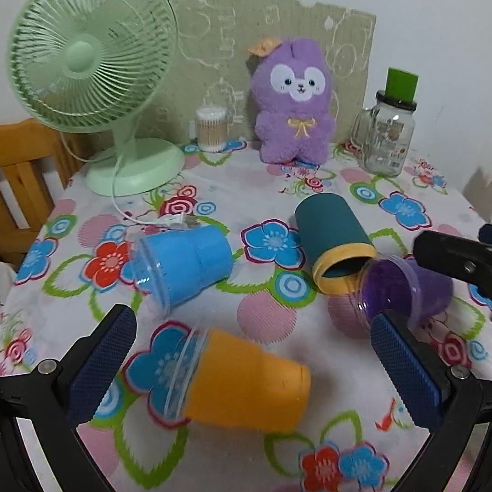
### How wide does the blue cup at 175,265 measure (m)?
About 0.059 meters, judging by the image.

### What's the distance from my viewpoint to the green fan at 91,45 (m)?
It's 0.214 meters away.

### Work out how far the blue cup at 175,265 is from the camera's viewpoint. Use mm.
I'd estimate 217 millimeters.

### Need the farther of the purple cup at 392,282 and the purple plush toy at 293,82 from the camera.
The purple plush toy, by depth.

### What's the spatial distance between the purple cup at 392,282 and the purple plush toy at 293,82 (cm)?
Straight line: 33.5 centimeters.

